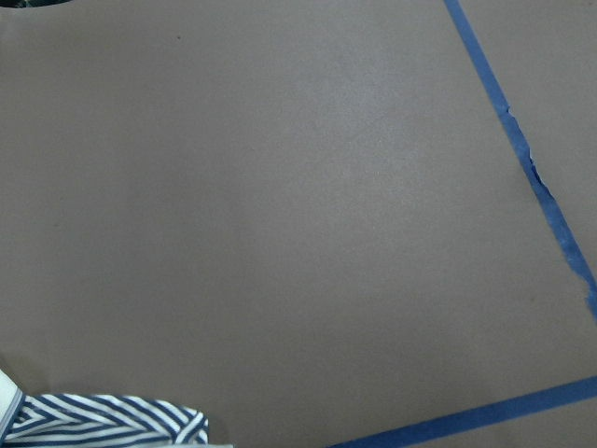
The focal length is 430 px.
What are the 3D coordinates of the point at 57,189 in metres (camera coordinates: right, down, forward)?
(-0.181, -0.024, 0.322)

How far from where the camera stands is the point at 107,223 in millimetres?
308

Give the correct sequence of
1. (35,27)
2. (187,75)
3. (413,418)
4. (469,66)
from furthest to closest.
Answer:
(35,27)
(187,75)
(469,66)
(413,418)

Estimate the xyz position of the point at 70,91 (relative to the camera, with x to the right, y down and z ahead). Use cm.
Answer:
(-18.7, -10.7, 35.1)

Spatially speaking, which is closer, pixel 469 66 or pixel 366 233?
pixel 366 233

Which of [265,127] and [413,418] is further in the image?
[265,127]

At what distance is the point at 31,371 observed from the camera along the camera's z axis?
0.279 metres

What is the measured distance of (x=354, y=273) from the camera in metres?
0.274

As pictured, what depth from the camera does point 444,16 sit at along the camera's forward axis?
1.083ft

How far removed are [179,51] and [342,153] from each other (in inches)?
6.46

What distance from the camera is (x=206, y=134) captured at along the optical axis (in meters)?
0.322

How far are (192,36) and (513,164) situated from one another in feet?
0.870

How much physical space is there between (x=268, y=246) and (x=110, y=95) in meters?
0.185

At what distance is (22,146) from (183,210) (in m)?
0.150

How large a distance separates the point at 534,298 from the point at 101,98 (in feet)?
1.125

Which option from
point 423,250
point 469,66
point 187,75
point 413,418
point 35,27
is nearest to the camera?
point 413,418

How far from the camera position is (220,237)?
0.293 meters

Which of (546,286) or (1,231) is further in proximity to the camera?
(1,231)

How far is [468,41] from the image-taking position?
32.0cm

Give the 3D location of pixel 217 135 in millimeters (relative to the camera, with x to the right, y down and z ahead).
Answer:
(-61, -64, 320)

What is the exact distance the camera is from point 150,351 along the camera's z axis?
0.897ft

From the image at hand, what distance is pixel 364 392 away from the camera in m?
0.250

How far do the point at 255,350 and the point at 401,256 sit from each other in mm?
109
